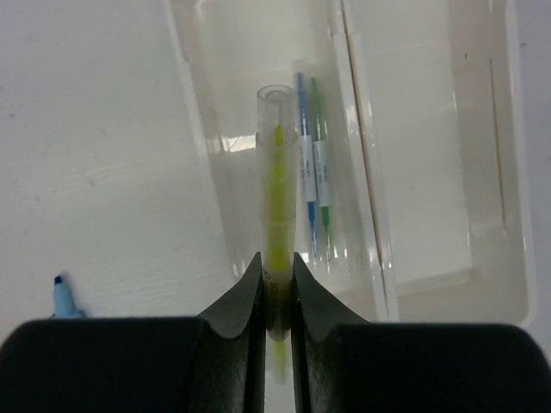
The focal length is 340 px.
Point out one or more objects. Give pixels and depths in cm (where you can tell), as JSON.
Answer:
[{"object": "yellow pen", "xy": [275, 172]}, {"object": "blue pen", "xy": [306, 170], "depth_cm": 25.3}, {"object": "inner tray", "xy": [191, 112], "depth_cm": 19.5}]

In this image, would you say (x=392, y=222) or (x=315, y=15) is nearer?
(x=315, y=15)

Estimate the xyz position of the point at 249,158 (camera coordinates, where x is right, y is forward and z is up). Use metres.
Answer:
(-0.025, 0.255, 0.040)

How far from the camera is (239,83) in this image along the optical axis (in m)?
0.24

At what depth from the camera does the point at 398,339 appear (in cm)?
3.4

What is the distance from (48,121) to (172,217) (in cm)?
11.4

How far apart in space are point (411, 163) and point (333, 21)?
0.393 ft

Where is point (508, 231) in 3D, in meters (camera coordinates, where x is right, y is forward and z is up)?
(0.151, 0.223, -0.013)

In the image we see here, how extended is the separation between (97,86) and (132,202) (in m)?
0.09

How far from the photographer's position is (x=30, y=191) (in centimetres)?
25.5

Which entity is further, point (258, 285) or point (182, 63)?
point (182, 63)

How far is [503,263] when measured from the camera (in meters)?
0.23

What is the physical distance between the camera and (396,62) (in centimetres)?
24.6

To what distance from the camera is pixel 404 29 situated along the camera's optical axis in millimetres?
242

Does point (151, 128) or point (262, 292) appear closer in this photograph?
point (262, 292)

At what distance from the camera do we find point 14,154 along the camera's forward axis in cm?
25.0

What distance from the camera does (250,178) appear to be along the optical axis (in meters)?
0.26

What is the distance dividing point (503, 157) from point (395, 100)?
0.08m
